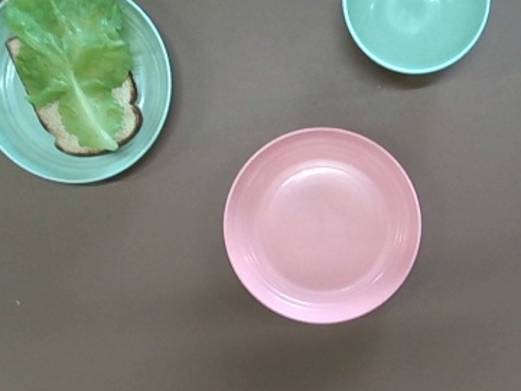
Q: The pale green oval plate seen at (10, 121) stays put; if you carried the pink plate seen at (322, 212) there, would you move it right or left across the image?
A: Left.
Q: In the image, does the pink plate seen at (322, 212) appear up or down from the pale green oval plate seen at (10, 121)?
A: Down.
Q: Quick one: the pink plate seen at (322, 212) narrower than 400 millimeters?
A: Yes.
